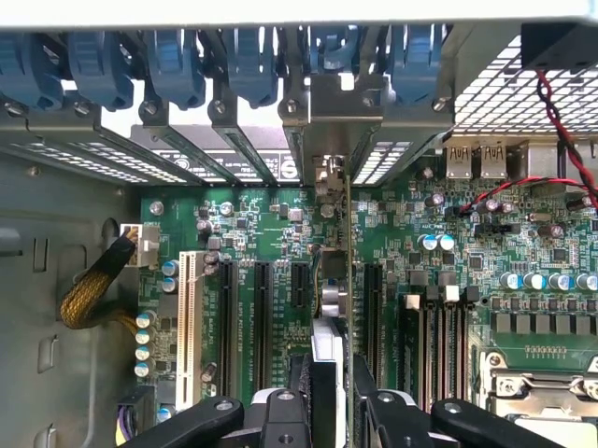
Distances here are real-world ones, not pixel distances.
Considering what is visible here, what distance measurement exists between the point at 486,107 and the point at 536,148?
0.187ft

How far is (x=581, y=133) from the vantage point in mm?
170

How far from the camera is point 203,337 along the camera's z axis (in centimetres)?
21.1

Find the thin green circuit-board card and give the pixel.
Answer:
(348,281)

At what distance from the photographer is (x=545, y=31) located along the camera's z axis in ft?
0.246

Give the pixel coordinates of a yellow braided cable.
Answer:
(93,288)

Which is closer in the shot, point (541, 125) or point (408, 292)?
point (541, 125)

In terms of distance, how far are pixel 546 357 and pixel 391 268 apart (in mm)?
97

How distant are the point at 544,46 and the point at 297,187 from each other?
148mm

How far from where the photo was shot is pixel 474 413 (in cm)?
9.6

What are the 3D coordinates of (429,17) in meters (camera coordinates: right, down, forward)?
(0.022, -0.036, 0.061)

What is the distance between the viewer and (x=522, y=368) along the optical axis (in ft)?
0.660

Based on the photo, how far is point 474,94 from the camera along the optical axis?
0.131 meters

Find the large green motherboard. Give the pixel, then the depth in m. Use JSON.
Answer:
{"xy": [261, 224], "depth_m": 0.214}

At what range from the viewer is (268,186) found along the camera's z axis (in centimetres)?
21.5

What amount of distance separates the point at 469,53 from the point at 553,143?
0.110 meters

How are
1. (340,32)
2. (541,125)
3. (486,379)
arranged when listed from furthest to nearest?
(486,379), (541,125), (340,32)

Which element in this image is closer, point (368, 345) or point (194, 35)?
point (194, 35)

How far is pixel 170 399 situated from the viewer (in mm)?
207

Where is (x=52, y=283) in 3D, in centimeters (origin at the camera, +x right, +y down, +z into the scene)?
(-10.7, 2.4, 15.8)
